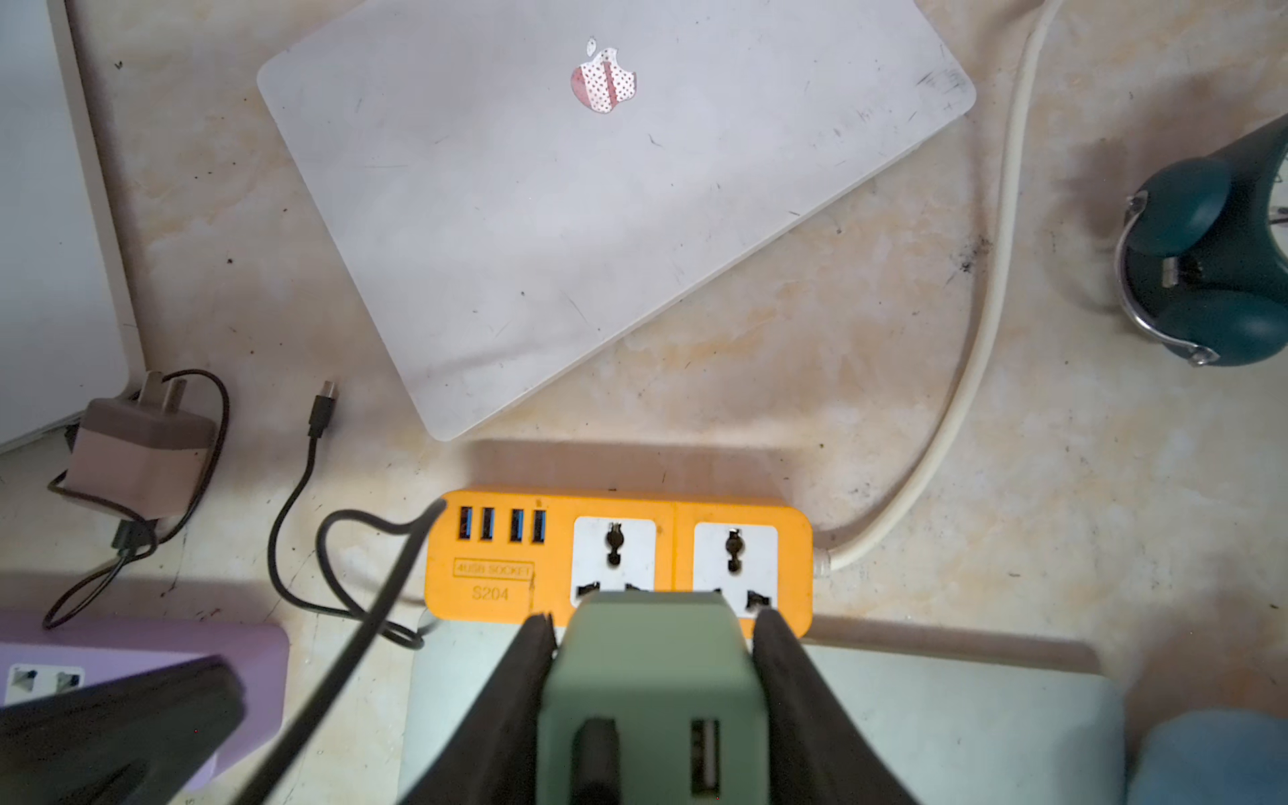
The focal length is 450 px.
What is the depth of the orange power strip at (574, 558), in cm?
18.6
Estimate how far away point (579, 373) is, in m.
0.23
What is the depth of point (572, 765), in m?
0.07
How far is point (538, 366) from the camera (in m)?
0.21
